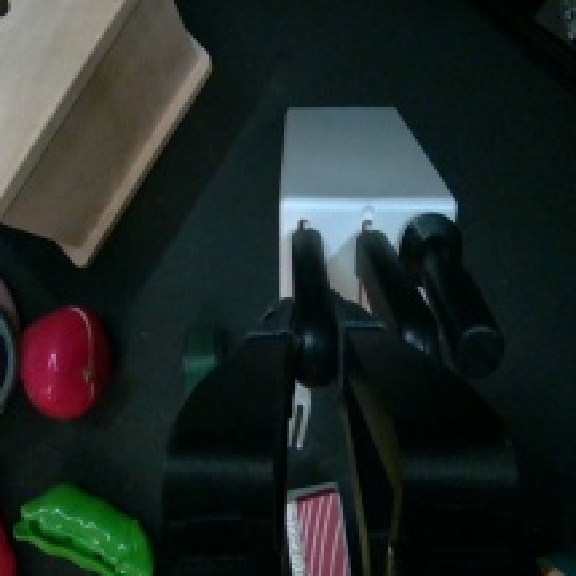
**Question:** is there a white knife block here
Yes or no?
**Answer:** yes

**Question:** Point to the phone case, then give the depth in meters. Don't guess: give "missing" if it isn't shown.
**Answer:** missing

